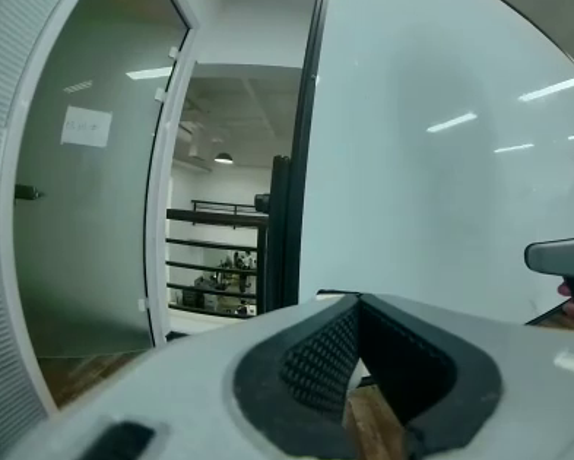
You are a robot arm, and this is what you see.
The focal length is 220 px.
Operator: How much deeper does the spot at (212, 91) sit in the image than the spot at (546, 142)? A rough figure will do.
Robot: around 3218 millimeters
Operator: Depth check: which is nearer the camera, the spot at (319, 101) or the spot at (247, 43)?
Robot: the spot at (319, 101)
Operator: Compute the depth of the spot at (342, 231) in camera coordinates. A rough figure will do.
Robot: around 273 millimeters
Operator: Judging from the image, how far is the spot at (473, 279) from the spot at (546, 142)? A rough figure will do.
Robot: around 396 millimeters
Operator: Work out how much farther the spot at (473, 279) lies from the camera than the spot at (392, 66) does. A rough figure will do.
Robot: around 45 millimeters
